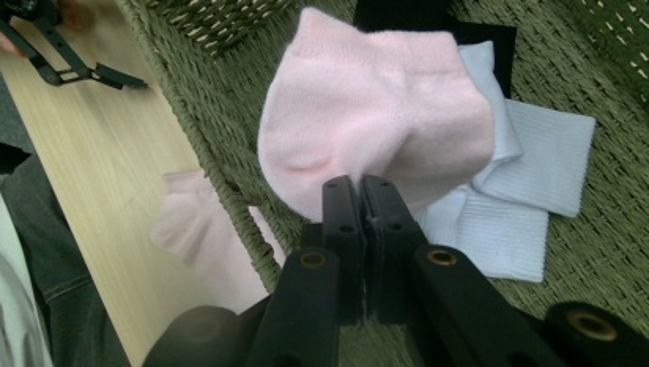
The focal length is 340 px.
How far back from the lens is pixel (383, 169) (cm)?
12.3 centimetres
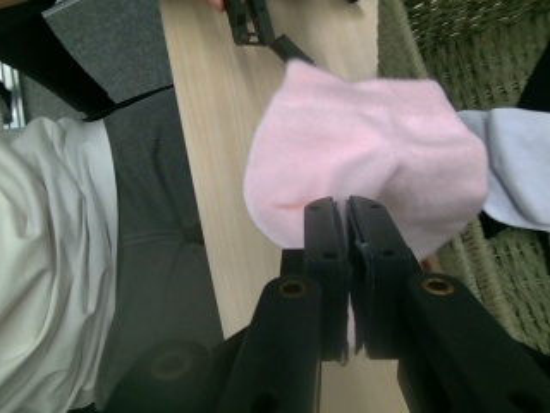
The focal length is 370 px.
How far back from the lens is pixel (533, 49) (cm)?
29.0 centimetres
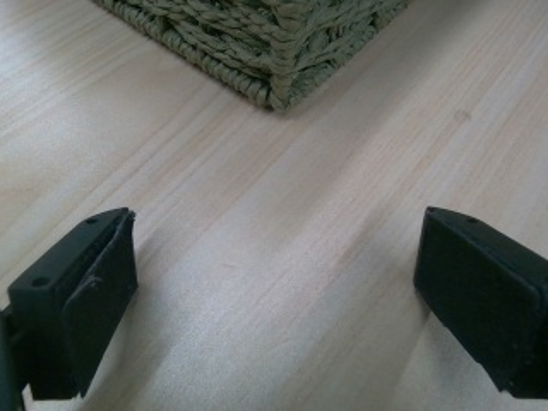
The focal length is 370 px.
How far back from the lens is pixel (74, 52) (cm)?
13.9 centimetres
